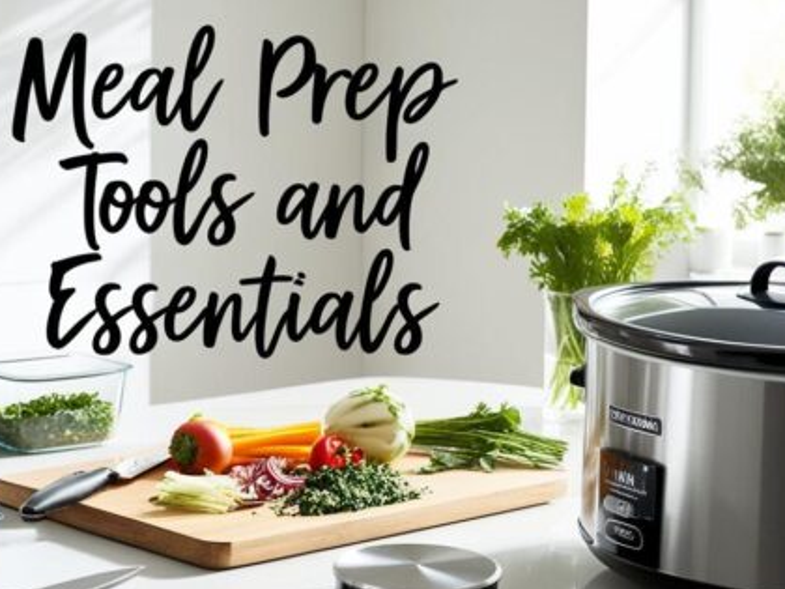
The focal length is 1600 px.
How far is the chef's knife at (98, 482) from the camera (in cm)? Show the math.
Opposite edges: (19, 515), (165, 452)
Real size across the view ≈ 17.7 cm
Size in the image = √((165 − 19)² + (515 − 452)²) = 159 px
Distance = focal length × real size / size in the image = 1600 × 17.7 / 159 = 178.1 cm
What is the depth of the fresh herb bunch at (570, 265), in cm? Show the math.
Opposite edges: (576, 192), (576, 403)
Real size across the view ≈ 30.2 cm
Size in the image = 403 − 192 = 211 px
Distance = focal length × real size / size in the image = 1600 × 30.2 / 211 = 229.0 cm
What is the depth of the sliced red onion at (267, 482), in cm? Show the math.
Opposite edges: (232, 479), (305, 467)
Real size across the view ≈ 8.5 cm
Size in the image = √((305 − 232)² + (479 − 467)²) = 74 px
Distance = focal length × real size / size in the image = 1600 × 8.5 / 74 = 183.8 cm
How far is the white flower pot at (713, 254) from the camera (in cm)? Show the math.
Opposite edges: (710, 227), (710, 274)
Real size across the view ≈ 13.4 cm
Size in the image = 274 − 227 = 47 px
Distance = focal length × real size / size in the image = 1600 × 13.4 / 47 = 456.2 cm
